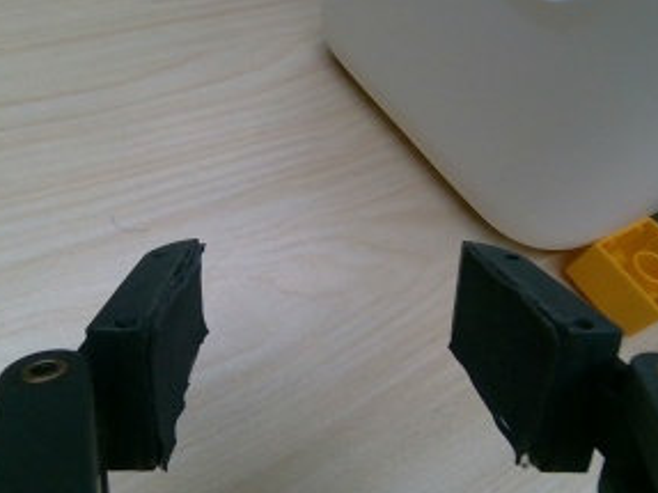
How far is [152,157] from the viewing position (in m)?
0.195

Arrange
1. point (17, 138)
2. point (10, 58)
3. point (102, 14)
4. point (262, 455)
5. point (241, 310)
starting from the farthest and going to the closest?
point (102, 14), point (10, 58), point (17, 138), point (241, 310), point (262, 455)

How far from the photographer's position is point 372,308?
17.6 cm

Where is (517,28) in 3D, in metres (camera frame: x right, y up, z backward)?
(0.055, 0.064, -0.151)

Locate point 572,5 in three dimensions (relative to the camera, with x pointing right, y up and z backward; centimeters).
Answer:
(6.3, 6.3, -13.6)

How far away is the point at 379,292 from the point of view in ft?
0.591

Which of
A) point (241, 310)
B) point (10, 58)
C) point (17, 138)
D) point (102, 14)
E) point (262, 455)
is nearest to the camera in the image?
point (262, 455)

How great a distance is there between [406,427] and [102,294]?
106 millimetres

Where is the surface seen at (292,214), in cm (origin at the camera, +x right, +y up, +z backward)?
(-1.5, 1.2, -19.2)

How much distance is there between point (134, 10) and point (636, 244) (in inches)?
9.75

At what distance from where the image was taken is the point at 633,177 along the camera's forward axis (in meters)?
0.164

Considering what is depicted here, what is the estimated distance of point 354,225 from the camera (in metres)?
0.195

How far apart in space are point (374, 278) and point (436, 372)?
0.128 feet

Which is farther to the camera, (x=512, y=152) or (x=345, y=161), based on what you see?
(x=345, y=161)

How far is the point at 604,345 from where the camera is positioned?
0.241 ft

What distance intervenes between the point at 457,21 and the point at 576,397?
135 mm

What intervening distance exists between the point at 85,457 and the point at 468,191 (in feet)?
0.566

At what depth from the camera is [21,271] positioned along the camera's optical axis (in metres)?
0.157

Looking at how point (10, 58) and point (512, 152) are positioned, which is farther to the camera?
point (10, 58)

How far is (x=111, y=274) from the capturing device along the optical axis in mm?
162

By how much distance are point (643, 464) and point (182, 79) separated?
0.711 feet

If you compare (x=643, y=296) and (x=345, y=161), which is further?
(x=345, y=161)

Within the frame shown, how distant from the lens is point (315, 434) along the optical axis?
147 mm
